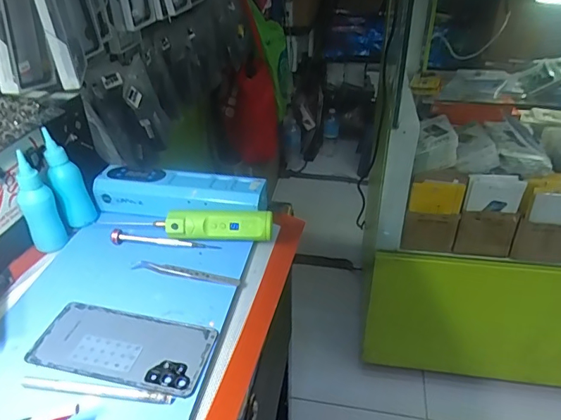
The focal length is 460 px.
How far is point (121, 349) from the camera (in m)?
0.405
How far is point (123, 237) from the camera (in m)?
0.506
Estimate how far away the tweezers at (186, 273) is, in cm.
47.5
